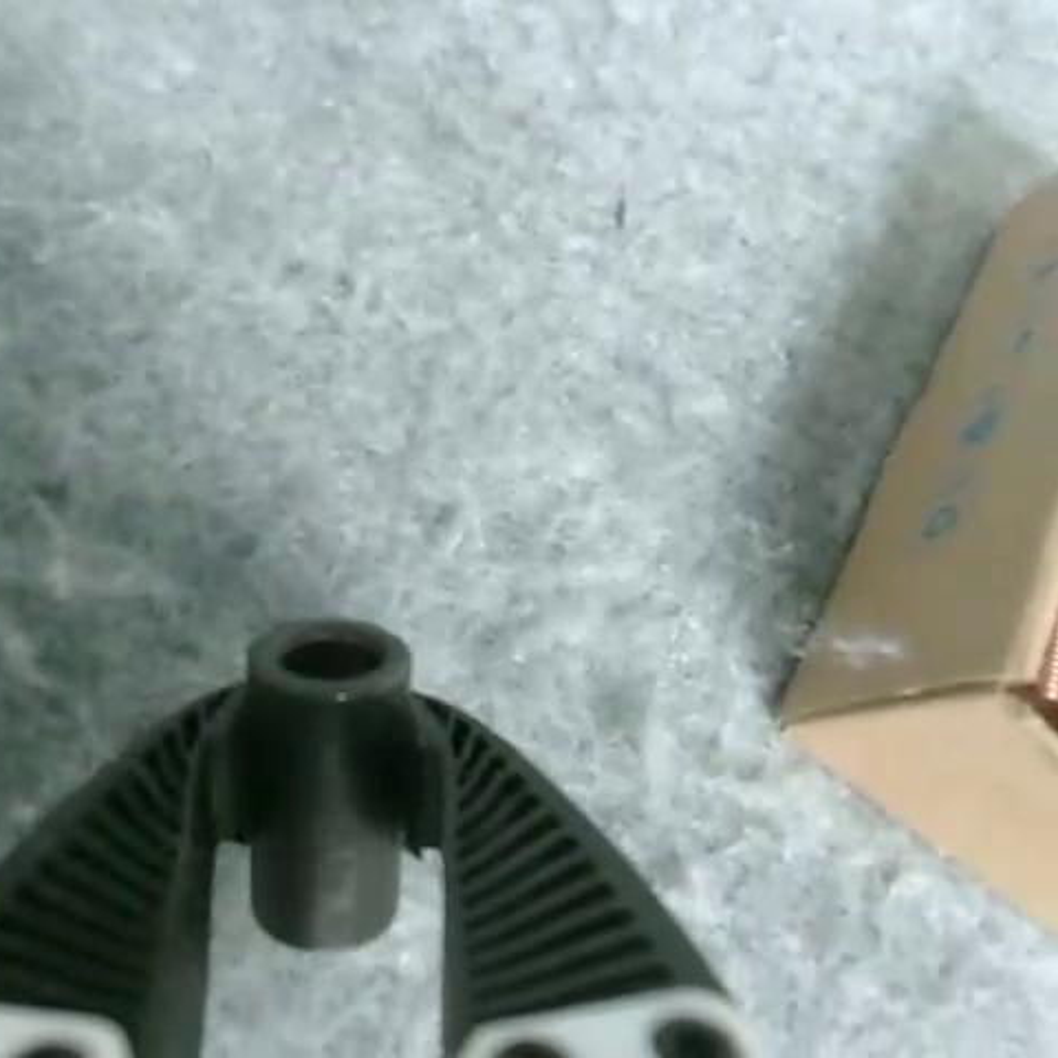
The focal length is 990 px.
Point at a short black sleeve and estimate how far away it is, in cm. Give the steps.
Position in the image: (325, 772)
Endpoints: (329, 620), (329, 948)
Span in the image = 948 − 620 = 328 px
Actual span ≈ 3.9 cm
Distance = focal length × actual span / span in the image = 990 × 3.9 / 328 = 11.8 cm
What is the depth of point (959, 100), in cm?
24.5
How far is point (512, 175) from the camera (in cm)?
19.7
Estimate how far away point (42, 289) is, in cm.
16.2
